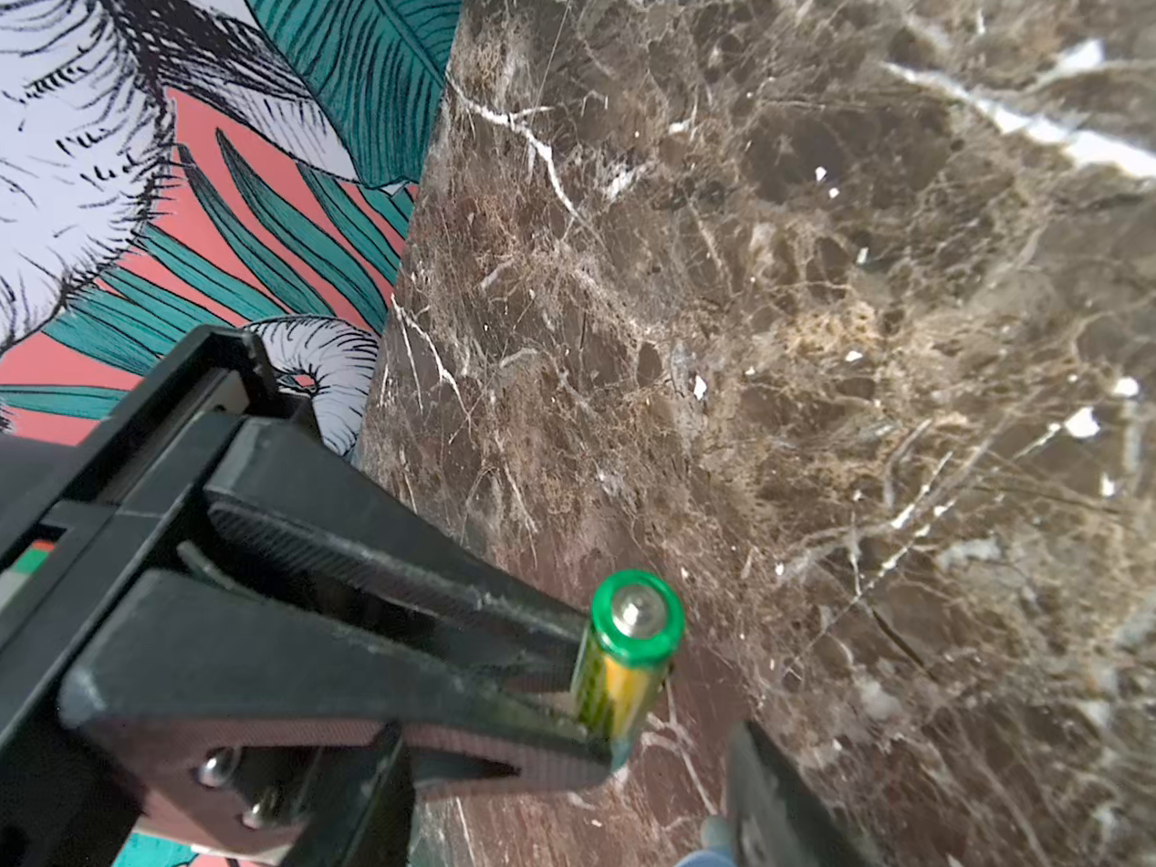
Estimate how far from the lens the battery @ (637, 607) is. No need to be exact. Answer in a sentence.
=> I'd say 0.09 metres.
0.03 metres wide hole, the battery @ (637, 607) pass or not
=> Yep
